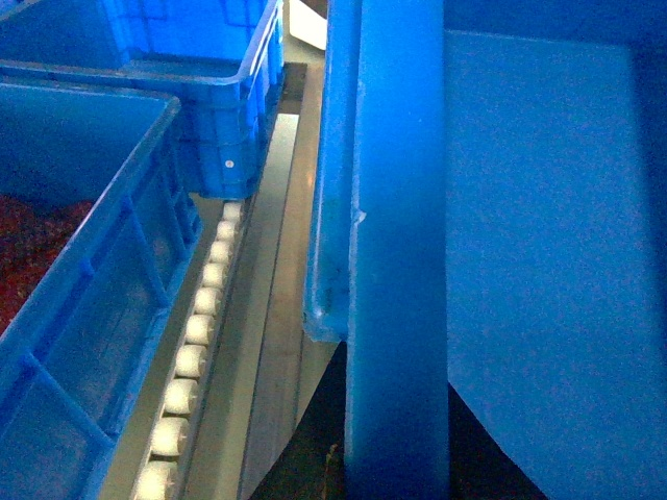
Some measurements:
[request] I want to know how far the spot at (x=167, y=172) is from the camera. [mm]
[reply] roughly 406mm
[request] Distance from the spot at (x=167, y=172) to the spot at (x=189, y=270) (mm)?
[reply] roughly 133mm
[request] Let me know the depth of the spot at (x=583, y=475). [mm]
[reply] roughly 212mm
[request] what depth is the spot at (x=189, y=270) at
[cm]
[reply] roughly 49.7cm
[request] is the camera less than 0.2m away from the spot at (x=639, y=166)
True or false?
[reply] false
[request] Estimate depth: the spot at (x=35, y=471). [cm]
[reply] roughly 24.9cm
